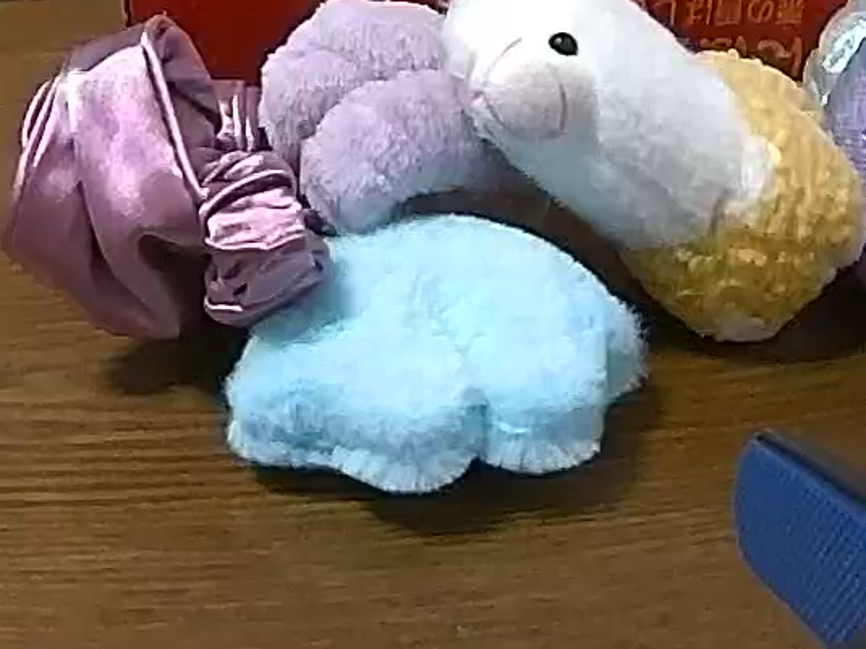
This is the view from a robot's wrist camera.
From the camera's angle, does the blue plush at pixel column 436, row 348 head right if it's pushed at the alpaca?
yes
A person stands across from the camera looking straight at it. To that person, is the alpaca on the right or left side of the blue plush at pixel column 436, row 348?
left
